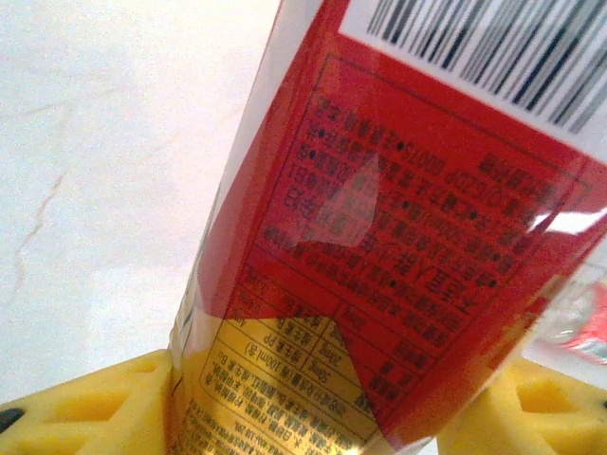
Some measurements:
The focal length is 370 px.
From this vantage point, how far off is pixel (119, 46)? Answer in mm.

Close to 332 millimetres.

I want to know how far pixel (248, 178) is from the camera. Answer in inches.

It's 2.3 inches away.

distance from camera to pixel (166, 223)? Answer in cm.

About 29.7 centimetres from the camera.

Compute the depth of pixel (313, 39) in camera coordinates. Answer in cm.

Depth: 5.2 centimetres.

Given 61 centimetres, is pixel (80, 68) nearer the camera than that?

yes

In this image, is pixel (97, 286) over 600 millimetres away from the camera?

no

